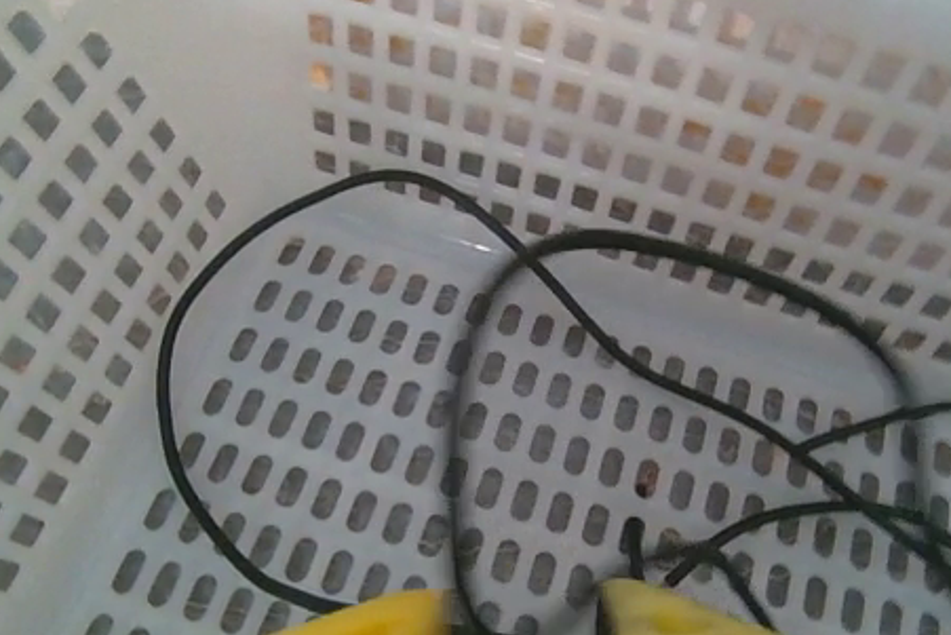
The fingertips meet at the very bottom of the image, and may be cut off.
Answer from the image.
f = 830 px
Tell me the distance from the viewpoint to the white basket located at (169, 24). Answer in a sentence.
The camera is separated from the white basket by 189 millimeters.

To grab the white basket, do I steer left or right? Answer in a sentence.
To bring the tool in line with the white basket, nudge it left.

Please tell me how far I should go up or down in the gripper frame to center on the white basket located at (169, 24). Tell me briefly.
The gripper should go 51 millimeters up.

